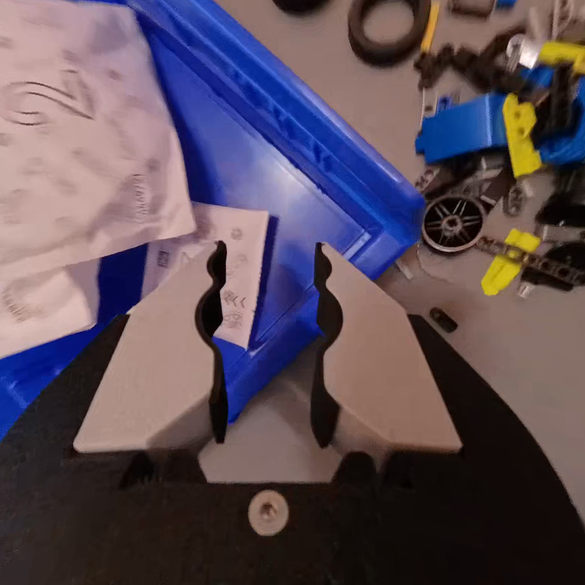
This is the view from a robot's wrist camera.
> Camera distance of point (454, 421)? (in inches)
2.8 in
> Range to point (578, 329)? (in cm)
20.1 cm
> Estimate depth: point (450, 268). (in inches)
8.1 in
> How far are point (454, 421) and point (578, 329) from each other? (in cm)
18.3 cm
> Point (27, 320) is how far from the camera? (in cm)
16.6 cm
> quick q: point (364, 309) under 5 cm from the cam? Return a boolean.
false
